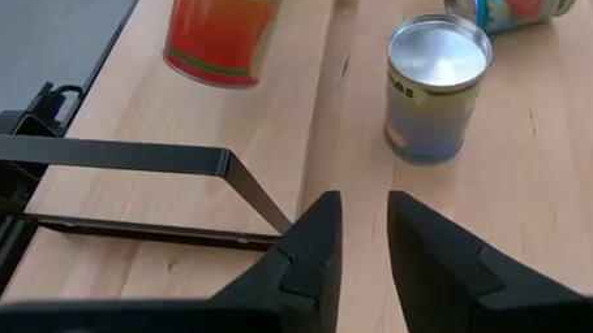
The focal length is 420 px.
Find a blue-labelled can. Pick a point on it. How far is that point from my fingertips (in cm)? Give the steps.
Where the fingertips would meet: at (369, 216), depth ~ 10.9 cm
Blue-labelled can: at (438, 46), depth ~ 28.2 cm
Forward = object depth - fingertip depth = 28.2 - 10.9 = 17.3 cm
Right of the fingertips ~ 6.3 cm
Down from the fingertips ~ -8.4 cm
Total distance = sqrt(forward**2 + right**2 + down**2) = sqrt(17.3**2 + 6.3**2 + (-8.4)**2) = 20.2 cm
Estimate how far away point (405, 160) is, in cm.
34.5
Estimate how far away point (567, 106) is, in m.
0.362
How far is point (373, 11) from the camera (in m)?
0.451
